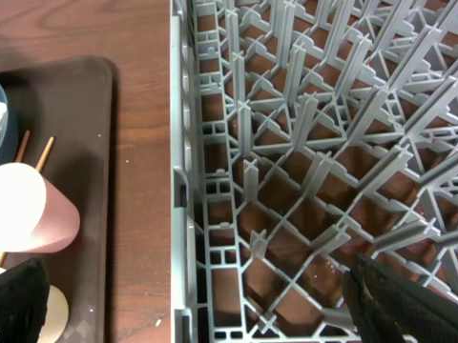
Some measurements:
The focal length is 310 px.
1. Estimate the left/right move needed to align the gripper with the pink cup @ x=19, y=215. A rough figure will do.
left: 14 centimetres
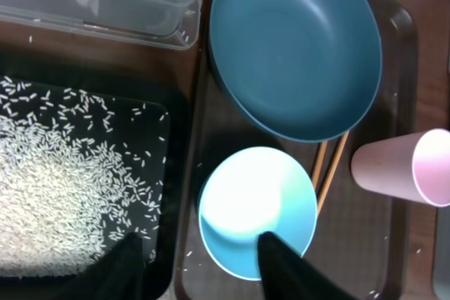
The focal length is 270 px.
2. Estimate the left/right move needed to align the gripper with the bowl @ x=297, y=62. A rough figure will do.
right: 12 centimetres
